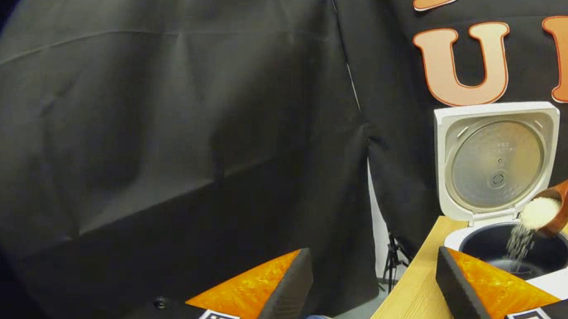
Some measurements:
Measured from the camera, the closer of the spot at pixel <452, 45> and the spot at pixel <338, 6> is the spot at pixel <452, 45>.
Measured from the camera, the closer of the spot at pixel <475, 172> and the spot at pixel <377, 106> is the spot at pixel <475, 172>.
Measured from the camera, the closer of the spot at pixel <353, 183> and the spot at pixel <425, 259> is the spot at pixel <425, 259>.
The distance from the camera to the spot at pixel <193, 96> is 559 millimeters.
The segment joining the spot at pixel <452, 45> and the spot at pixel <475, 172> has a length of 569 millimeters.
